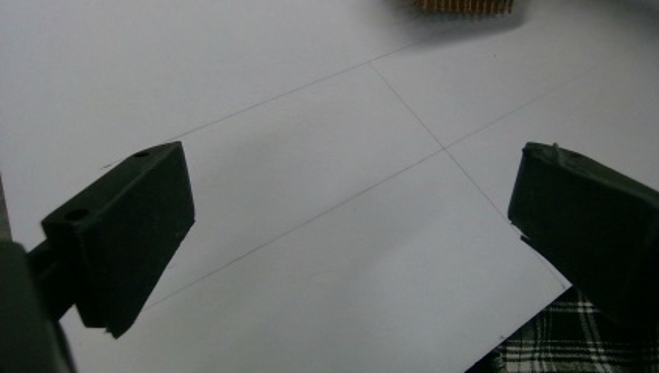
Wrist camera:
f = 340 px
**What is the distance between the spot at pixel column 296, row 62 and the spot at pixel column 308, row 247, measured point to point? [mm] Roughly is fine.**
146 millimeters

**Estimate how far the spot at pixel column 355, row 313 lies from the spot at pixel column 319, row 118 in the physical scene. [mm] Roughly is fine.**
129 millimeters

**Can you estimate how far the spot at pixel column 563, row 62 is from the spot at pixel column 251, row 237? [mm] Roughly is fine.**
284 millimeters

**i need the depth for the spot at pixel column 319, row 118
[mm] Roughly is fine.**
234 millimeters

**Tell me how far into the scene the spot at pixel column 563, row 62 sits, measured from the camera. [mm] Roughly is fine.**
276 millimeters

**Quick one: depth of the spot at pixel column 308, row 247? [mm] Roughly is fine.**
191 millimeters

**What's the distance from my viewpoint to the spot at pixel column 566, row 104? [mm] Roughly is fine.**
255 millimeters

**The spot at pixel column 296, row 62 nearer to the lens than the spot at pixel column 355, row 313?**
no

